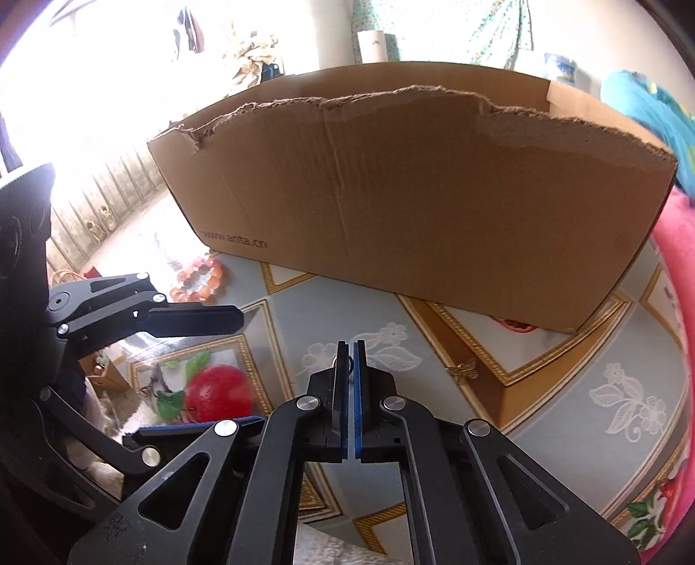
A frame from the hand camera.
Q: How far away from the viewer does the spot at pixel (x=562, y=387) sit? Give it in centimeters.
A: The camera is 11.6 centimeters from the spot at pixel (x=562, y=387).
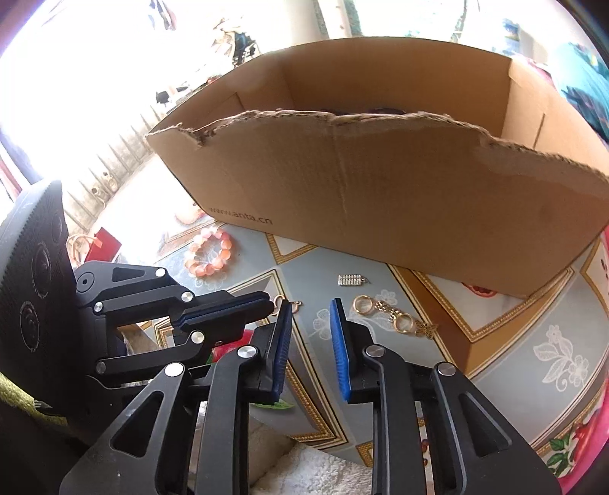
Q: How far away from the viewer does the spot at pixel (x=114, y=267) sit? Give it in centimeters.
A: The camera is 11.4 centimeters from the spot at pixel (x=114, y=267).
